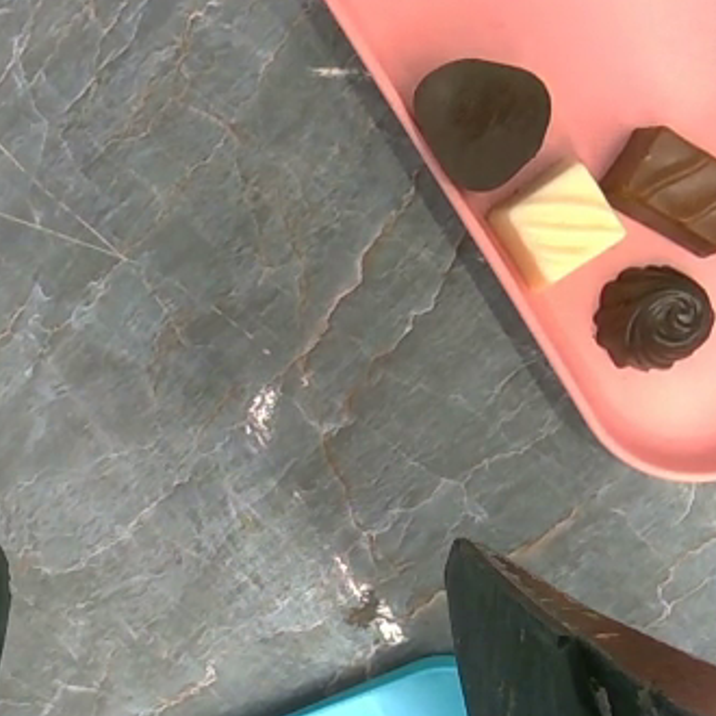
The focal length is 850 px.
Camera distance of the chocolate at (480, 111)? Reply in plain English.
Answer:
Measured from the camera, the chocolate at (480, 111) is 0.211 meters away.
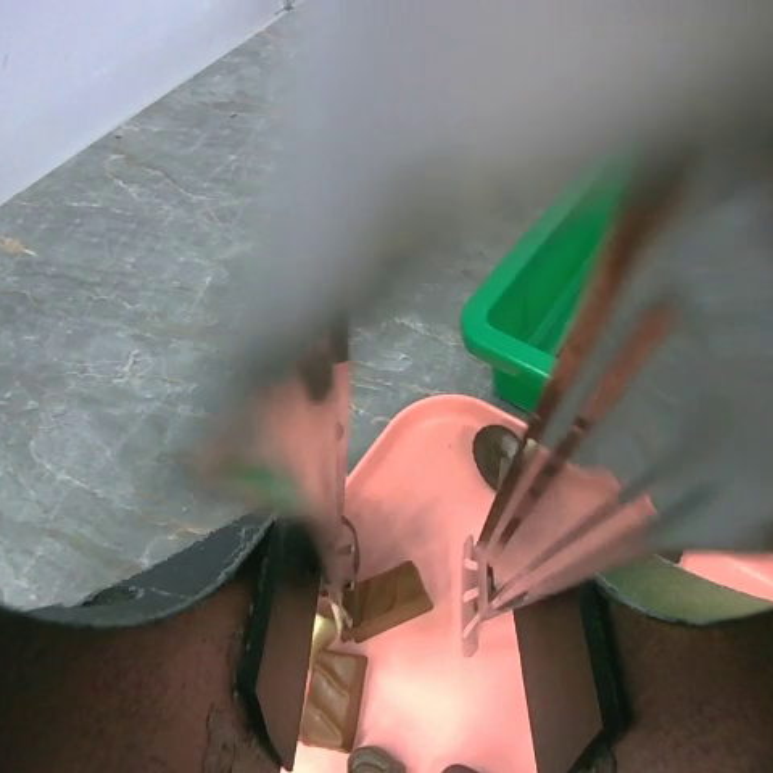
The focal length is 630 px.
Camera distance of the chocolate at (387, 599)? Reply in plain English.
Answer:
Measured from the camera, the chocolate at (387, 599) is 0.258 meters away.
